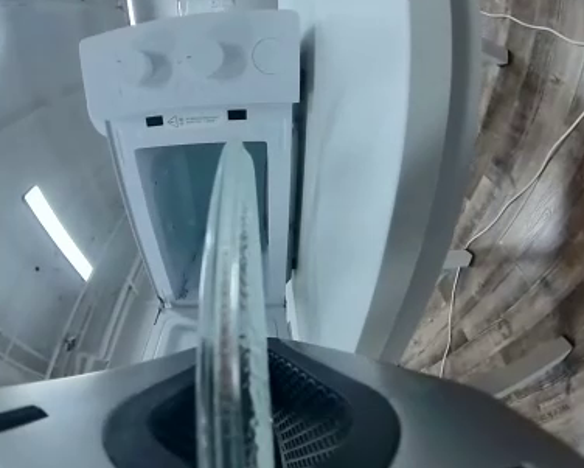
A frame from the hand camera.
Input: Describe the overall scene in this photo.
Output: A clear glass piece seen nearly edge-on rises from the dark gripper at the bottom of the view, in front of a white appliance with its compartment open. To the right are a smooth white surface and a wood-look floor with a thin white cable running across it. A bright strip light glows on the left.
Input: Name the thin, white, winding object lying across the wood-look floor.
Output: A cable
Input: How far back from the lens is the control panel located at (191, 72)?
Output: Approximately 0.20 meters
Input: Estimate the camera's range to the surface at (342, 41).
Output: Approximately 0.13 meters
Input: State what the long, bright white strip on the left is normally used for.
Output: Lighting the room
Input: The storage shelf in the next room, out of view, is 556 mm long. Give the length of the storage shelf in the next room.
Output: 556 mm
Input: Give me the range from the camera to the surface at (337, 206).
Output: Approximately 0.19 meters
Input: Which one is closer to the lens, the surface at (78, 120) or the surface at (173, 370), in this image?
Output: The surface at (173, 370)
